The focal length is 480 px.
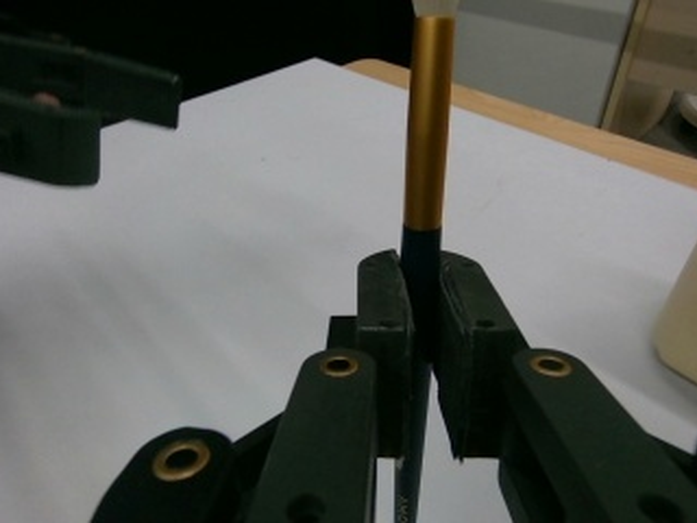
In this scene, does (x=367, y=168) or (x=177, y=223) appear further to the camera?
(x=367, y=168)

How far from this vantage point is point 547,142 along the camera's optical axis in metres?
0.426

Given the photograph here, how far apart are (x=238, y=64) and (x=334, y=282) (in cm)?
119.1

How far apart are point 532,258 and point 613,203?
0.098m

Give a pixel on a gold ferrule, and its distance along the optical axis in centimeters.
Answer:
(430,131), 7.9 centimeters

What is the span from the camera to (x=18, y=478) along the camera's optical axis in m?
0.219

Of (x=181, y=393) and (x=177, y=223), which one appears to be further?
(x=177, y=223)

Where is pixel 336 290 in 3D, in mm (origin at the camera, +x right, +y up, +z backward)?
(-7, -18, -297)

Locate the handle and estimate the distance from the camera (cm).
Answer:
(419, 275), 8.7 cm

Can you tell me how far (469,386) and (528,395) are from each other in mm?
15

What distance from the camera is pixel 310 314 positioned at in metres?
0.283

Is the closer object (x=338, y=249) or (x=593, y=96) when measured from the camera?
(x=338, y=249)

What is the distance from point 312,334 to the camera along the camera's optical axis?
0.890 ft

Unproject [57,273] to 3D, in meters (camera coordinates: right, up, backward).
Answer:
(-0.195, -0.008, -0.328)

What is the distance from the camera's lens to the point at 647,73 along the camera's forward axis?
1.252 meters

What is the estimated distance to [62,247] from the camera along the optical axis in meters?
0.350

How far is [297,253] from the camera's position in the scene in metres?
0.328

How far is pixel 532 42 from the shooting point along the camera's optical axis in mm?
1412

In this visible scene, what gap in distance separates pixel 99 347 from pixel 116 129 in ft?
1.005
